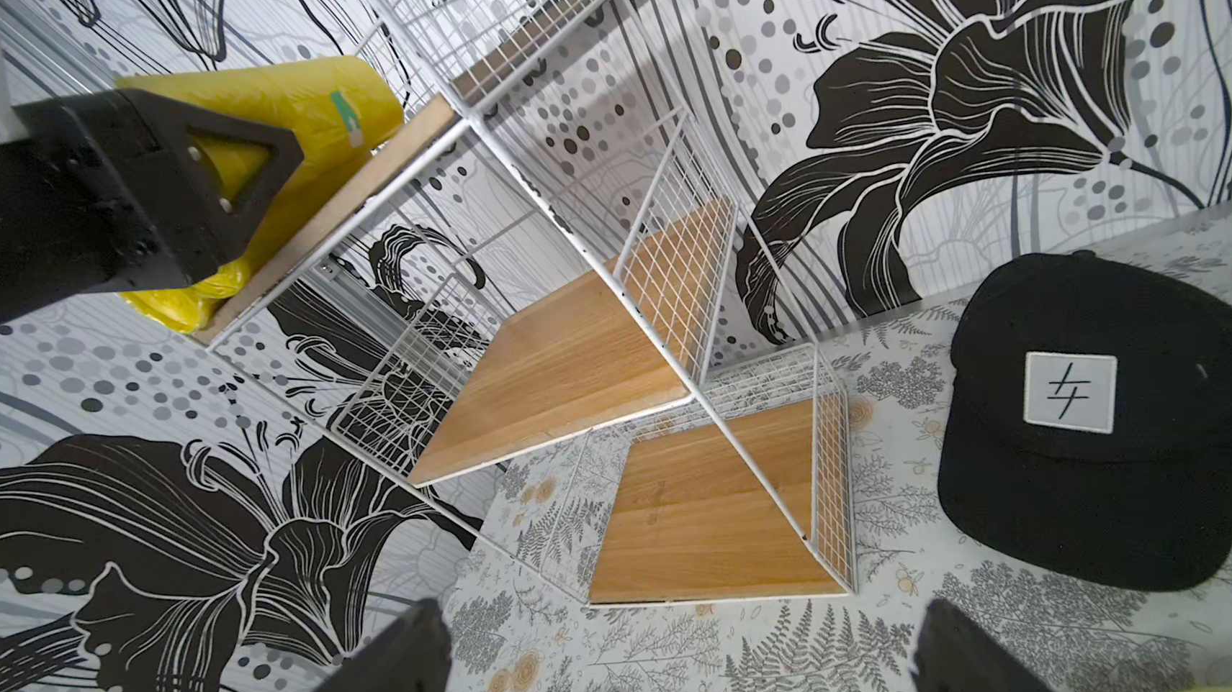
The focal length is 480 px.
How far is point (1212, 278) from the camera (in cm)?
38.0
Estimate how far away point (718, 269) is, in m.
0.327
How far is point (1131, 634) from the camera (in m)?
0.286
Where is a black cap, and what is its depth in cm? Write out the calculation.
Position in the image: (1104, 425)
Edges: (1042, 566), (1159, 275)
Apparent size = sqrt((1159 - 1042)^2 + (566 - 275)^2) = 314 px
Real size ≈ 19.5 cm
Depth = focal length * real size / apparent size = 480 * 19.5 / 314 = 29.8 cm
